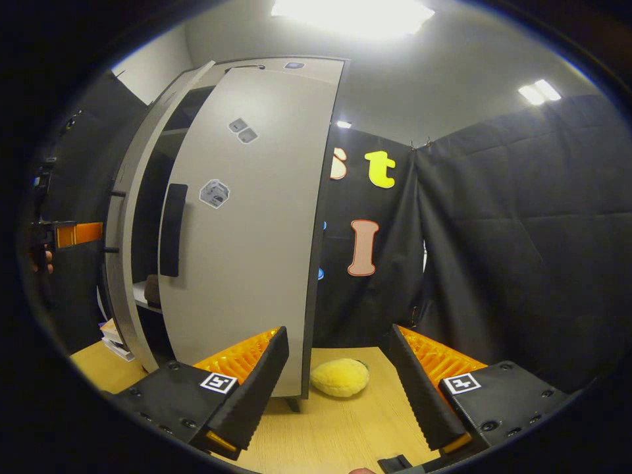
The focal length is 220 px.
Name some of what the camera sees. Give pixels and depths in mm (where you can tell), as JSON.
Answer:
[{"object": "shoe cabinet", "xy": [274, 64]}, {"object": "bench", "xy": [340, 427]}, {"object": "yellow plush", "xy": [340, 377], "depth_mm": 440}]

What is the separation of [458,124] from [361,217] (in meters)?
0.841

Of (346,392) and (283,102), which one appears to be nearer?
(283,102)

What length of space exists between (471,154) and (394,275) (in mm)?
786

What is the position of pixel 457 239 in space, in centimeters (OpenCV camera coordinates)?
(59.7, 0.8, 74.5)

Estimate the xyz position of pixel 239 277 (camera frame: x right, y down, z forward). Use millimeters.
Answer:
(-107, 63, 276)

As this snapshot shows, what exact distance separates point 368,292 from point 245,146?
918mm

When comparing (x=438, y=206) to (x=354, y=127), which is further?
(x=354, y=127)

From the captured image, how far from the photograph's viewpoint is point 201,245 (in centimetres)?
25.9

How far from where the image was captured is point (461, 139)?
0.740 m

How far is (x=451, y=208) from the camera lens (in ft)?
2.627

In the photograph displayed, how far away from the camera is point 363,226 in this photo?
991 mm

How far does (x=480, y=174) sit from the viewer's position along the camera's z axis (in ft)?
2.090

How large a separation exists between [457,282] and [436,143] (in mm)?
854

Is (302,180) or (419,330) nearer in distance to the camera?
(302,180)

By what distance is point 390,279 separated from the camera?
99.3 centimetres

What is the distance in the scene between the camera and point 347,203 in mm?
995

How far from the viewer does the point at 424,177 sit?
1.013 metres
